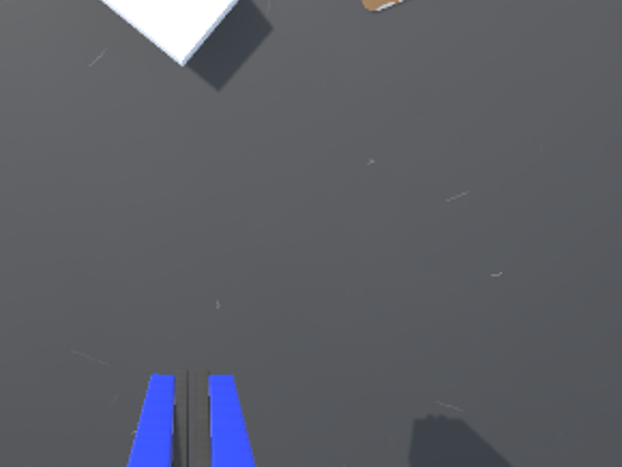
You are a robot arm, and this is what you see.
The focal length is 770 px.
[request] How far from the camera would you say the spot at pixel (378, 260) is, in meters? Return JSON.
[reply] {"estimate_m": 0.233}
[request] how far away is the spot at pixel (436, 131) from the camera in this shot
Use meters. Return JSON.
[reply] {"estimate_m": 0.216}
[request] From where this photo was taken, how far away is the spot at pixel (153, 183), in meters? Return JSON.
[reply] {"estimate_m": 0.218}
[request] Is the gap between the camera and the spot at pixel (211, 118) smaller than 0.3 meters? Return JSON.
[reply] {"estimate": true}
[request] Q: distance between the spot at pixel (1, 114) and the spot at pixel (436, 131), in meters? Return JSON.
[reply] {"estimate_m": 0.122}
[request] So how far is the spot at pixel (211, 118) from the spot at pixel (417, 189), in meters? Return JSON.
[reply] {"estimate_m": 0.061}
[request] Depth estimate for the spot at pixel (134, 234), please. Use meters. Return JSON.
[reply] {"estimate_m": 0.225}
